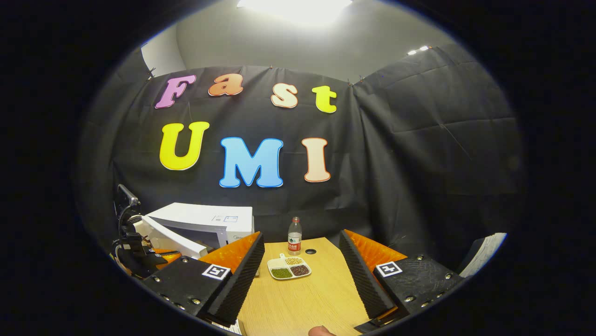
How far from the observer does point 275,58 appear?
1100 mm

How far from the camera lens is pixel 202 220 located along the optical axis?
1.326 ft

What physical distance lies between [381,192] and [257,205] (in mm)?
715

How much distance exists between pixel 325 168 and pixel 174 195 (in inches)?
36.67

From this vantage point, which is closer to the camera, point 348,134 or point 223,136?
point 223,136

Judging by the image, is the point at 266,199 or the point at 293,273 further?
the point at 266,199

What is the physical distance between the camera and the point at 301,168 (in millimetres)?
871

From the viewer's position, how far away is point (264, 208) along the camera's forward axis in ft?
2.58

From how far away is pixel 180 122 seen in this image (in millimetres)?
645

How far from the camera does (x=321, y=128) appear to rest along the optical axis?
936 millimetres

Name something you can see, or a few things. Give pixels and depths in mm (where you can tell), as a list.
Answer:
- water bottle [294,235]
- food dish [288,269]: 463 mm

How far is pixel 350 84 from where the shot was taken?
104.4 centimetres

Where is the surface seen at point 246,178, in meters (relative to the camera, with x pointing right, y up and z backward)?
(-0.290, -0.043, -0.772)

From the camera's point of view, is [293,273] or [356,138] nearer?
[293,273]

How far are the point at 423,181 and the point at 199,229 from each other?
0.97m

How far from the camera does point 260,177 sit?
798 millimetres

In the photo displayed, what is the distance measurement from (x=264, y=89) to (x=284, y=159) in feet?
1.80

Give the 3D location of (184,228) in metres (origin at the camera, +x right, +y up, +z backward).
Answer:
(-0.374, -0.210, -0.344)
